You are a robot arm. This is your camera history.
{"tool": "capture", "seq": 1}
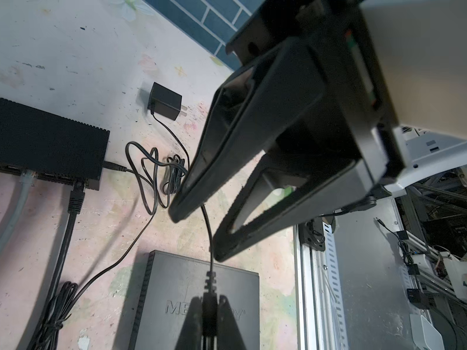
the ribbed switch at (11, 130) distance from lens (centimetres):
17
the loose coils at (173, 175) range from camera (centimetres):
29
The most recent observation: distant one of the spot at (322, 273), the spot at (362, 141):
spot at (322, 273)
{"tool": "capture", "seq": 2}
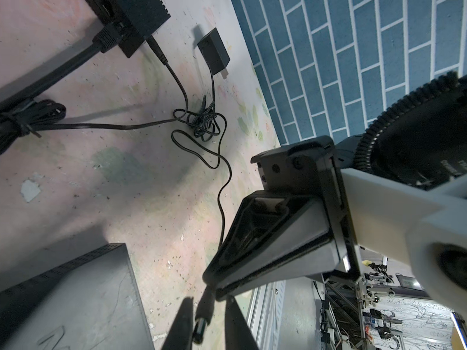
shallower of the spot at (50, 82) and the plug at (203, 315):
plug at (203, 315)
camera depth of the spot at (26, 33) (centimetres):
12
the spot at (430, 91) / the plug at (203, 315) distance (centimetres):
18
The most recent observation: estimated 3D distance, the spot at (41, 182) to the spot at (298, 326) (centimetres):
59
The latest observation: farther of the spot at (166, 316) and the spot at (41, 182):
spot at (166, 316)
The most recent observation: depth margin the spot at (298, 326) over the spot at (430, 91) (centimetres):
35
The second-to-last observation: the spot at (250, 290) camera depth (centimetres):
27
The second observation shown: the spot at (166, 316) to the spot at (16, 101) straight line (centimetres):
20
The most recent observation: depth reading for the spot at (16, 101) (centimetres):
11
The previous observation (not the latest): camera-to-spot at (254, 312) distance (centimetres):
26
